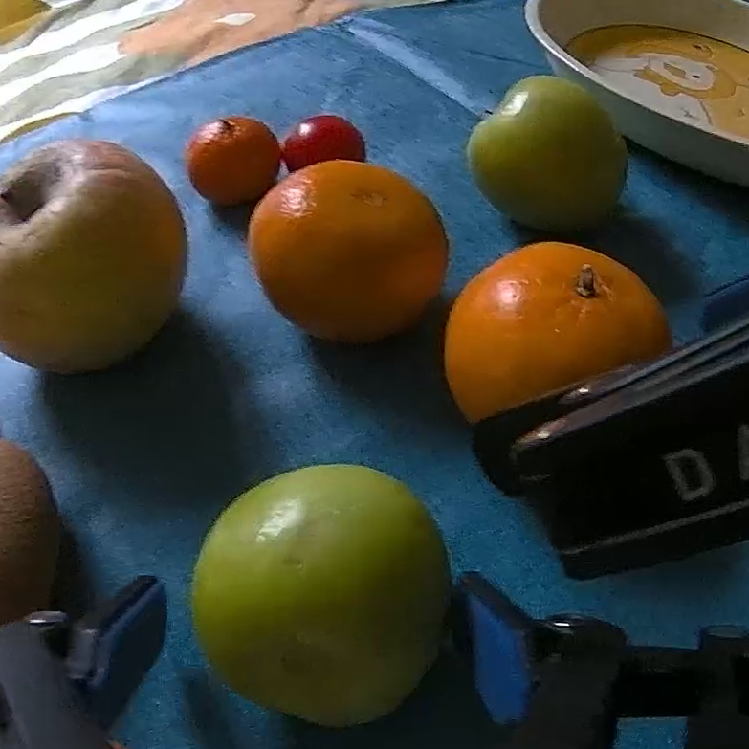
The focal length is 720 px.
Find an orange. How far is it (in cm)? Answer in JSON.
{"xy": [349, 250], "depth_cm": 18.6}
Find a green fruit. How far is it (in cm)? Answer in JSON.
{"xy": [322, 574], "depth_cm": 12.0}
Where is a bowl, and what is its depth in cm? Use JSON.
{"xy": [684, 95], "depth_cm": 28.7}
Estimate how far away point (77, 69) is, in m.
0.74
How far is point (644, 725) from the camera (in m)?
0.14
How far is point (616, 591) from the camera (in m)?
0.16
